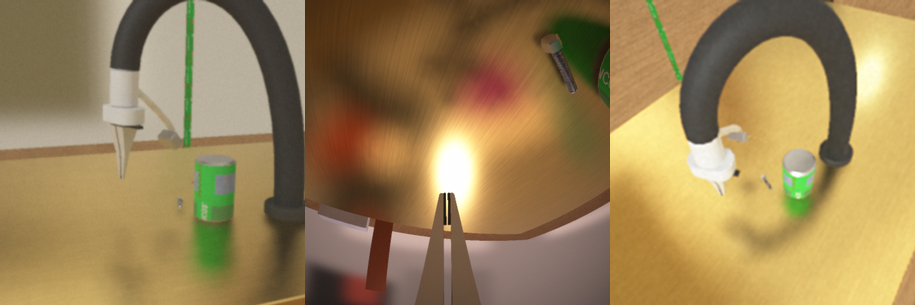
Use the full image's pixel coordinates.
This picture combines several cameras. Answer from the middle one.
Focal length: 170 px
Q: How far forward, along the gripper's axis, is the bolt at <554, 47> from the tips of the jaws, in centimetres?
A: 3.9
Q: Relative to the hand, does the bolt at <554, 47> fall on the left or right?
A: right
